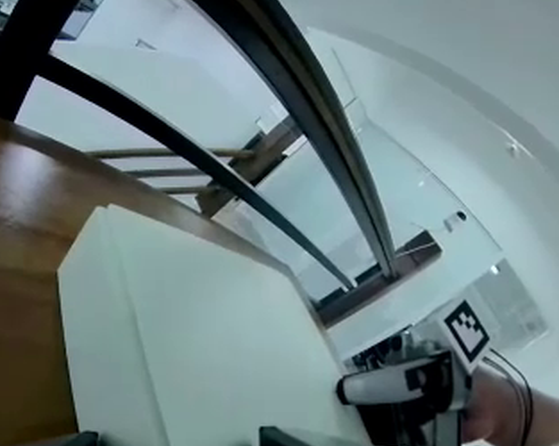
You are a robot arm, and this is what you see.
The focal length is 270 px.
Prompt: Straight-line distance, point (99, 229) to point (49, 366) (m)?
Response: That's roughly 0.081m.

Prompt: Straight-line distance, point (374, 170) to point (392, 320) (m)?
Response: That's roughly 1.942m.

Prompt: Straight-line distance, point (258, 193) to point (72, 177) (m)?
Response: That's roughly 0.426m.

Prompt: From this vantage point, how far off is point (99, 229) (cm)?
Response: Roughly 11.7cm from the viewpoint.

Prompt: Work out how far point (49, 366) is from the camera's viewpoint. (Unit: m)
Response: Approximately 0.089m.

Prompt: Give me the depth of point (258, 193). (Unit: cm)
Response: The depth is 61.4cm.

